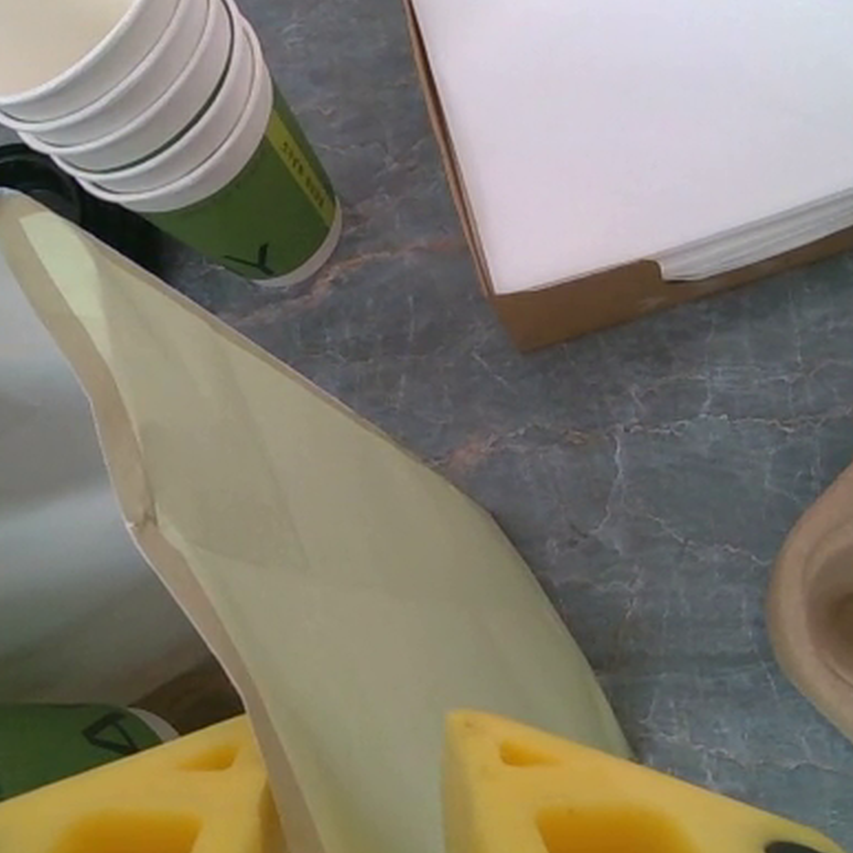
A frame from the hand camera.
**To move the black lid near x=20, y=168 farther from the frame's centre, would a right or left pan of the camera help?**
right

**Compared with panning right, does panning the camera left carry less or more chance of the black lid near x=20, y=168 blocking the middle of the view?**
more

